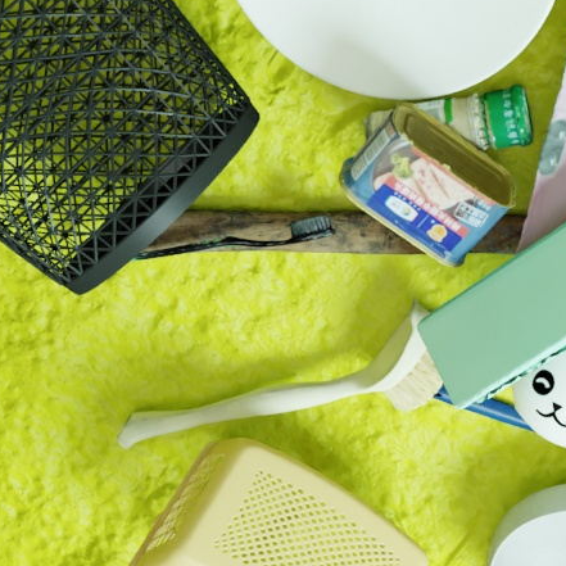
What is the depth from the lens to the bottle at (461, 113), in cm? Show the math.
Edges: (367, 139), (529, 111)
Physical span across the view ≈ 10.9 cm
Apparent span = √((529 − 367)² + (139 − 111)²) = 164 px
Focal length ≈ 1180 px
Depth = focal length × physical span ÷ apparent span = 1180 × 10.9 ÷ 164 = 78.4 cm
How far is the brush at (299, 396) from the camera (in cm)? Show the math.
Edges: (117, 438), (426, 315)
Physical span across the view ≈ 23.8 cm
Apparent span = √((426 − 117)² + (438 − 315)²) = 333 px
Depth = focal length × physical span ÷ apparent span = 1180 × 23.8 ÷ 333 = 84.3 cm
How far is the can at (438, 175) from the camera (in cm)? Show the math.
Edges: (367, 139), (491, 231)
Physical span across the view ≈ 9.8 cm
Apparent span = √((491 − 367)² + (231 − 139)²) = 154 px
Depth = focal length × physical span ÷ apparent span = 1180 × 9.8 ÷ 154 = 75.1 cm
